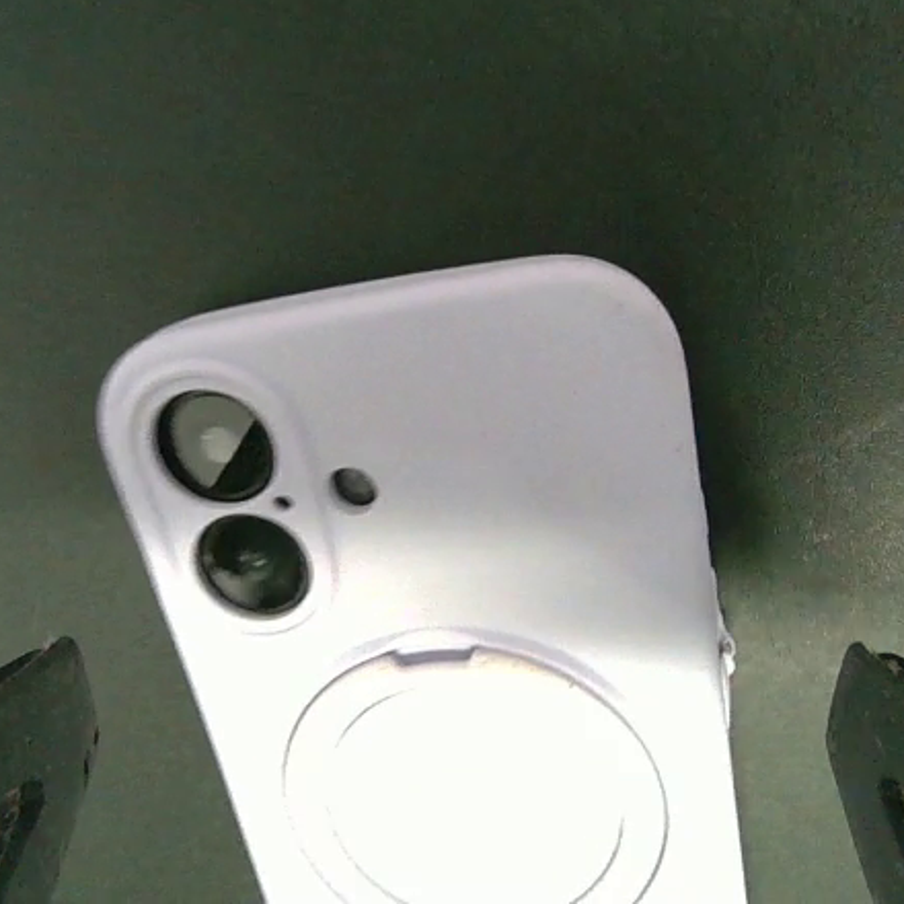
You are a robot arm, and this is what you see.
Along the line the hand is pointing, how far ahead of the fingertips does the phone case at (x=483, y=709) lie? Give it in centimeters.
around 1.1 centimeters
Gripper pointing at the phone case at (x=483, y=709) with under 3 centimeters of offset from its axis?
yes
